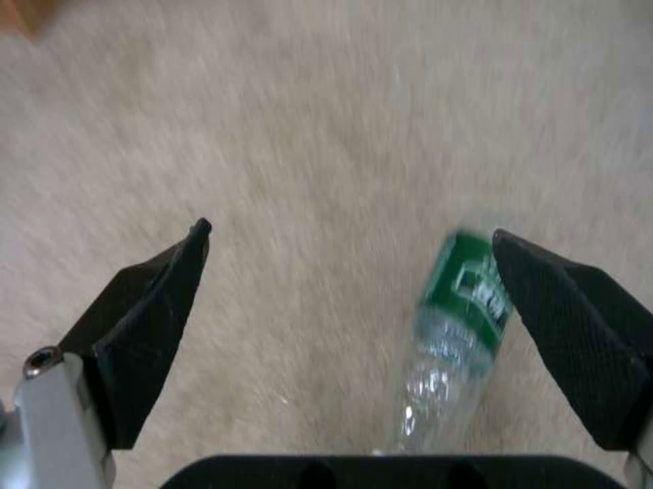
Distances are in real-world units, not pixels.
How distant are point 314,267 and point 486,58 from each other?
0.820ft

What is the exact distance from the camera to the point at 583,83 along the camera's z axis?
0.316 m

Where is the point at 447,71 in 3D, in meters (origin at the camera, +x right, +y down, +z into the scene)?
(0.119, -0.127, 0.324)

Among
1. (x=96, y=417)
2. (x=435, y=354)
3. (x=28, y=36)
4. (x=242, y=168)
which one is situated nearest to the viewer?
(x=96, y=417)

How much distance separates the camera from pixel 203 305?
0.712ft

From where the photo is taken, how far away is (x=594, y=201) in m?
0.253

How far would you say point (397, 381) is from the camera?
0.643 ft

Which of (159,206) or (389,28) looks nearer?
(159,206)

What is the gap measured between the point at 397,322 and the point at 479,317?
51 mm

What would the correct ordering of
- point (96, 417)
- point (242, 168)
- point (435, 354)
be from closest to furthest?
point (96, 417), point (435, 354), point (242, 168)

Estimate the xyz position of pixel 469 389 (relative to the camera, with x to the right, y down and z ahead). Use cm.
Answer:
(8.4, 6.4, 19.4)

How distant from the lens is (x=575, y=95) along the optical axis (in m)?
0.308

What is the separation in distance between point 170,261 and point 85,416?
40 mm

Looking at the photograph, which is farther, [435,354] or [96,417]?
[435,354]

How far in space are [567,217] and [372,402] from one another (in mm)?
184

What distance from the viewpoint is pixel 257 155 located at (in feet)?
0.903

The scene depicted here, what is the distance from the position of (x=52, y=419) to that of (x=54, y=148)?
0.297 metres

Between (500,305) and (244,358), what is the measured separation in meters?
0.162

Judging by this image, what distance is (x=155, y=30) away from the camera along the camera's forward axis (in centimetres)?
35.6

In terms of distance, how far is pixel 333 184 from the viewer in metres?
0.261

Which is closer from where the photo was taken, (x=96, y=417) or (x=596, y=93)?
(x=96, y=417)

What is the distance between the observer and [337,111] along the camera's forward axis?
11.75 inches

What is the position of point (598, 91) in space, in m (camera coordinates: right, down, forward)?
(0.256, -0.108, 0.310)
